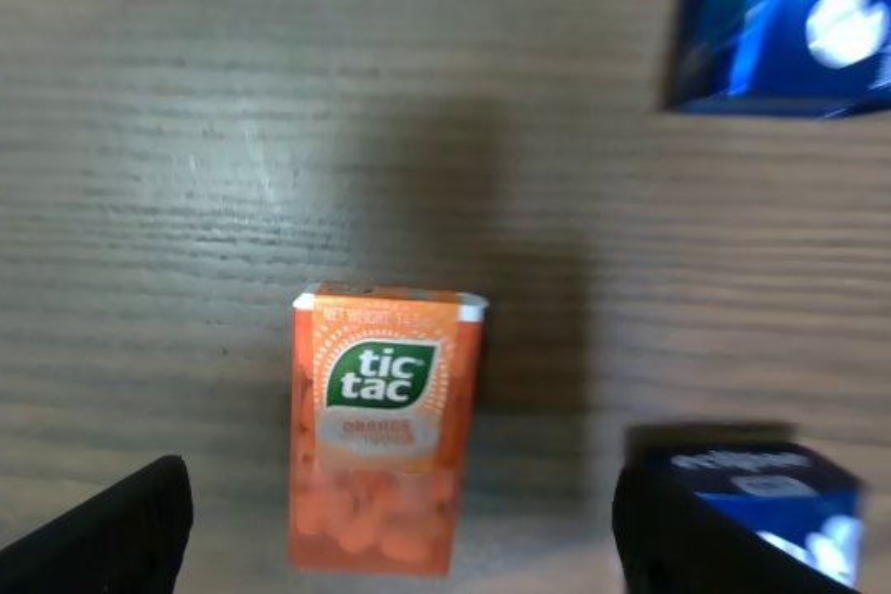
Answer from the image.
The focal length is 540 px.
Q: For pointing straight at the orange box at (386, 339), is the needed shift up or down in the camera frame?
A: up
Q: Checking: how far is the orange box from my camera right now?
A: roughly 107 mm
